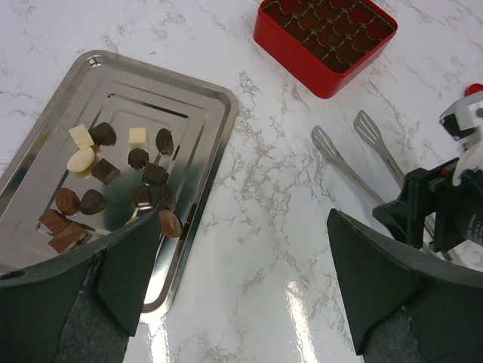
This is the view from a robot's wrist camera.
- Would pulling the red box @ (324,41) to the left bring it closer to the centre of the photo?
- yes
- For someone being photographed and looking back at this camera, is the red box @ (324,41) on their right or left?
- left
